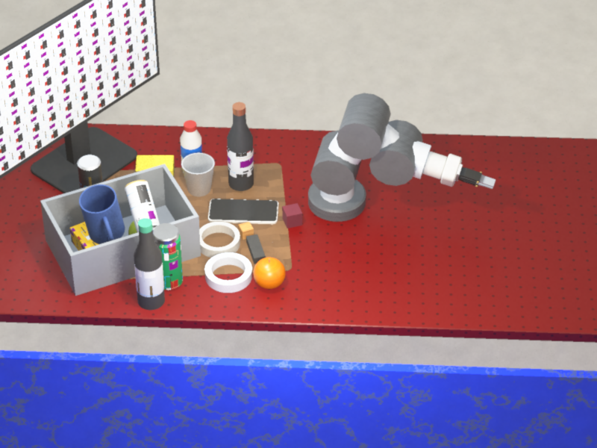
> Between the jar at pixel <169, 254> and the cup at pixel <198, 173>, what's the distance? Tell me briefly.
About 1.0 ft.
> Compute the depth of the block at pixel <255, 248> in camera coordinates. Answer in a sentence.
It's roughly 12.7 ft from the lens.
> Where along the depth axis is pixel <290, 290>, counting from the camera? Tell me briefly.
Depth: 12.4 ft.
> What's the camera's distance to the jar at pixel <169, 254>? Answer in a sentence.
The camera is 12.2 ft from the jar at pixel <169, 254>.
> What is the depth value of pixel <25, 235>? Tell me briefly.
Roughly 12.9 ft from the viewpoint.
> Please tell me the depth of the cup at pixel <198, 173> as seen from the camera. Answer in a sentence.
That's 13.0 ft.
